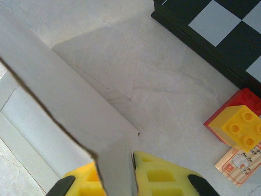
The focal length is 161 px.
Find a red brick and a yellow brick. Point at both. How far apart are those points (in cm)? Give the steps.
Red brick: pixel (241, 99), depth ≈ 18.4 cm
Yellow brick: pixel (238, 126), depth ≈ 14.6 cm
Difference in the image plane ≈ 3.9 cm
Depth difference = 18.4 - 14.6 = 3.8 cm
Distance = sqrt(difference in the image plane^2 + depth difference^2) = sqrt(3.9^2 + 3.8^2) = 5.4 cm
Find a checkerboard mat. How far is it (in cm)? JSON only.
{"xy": [212, 28], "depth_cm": 17.8}
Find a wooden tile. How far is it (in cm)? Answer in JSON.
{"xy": [238, 165], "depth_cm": 18.3}
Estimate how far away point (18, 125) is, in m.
0.245
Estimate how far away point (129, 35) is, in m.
0.235
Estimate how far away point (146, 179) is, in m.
0.061
